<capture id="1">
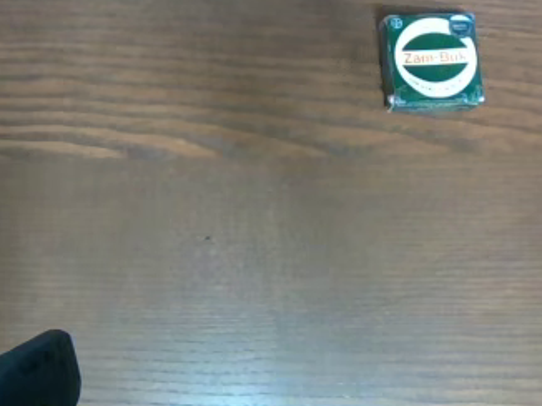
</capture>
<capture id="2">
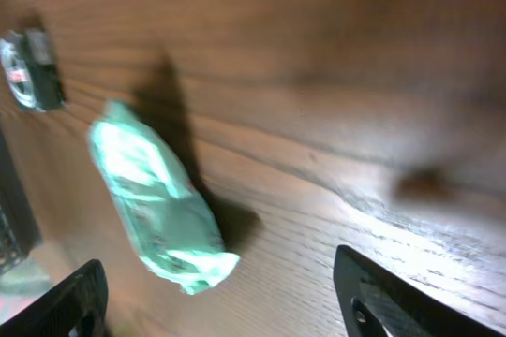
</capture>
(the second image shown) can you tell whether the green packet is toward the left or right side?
Left.
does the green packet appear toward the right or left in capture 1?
Right.
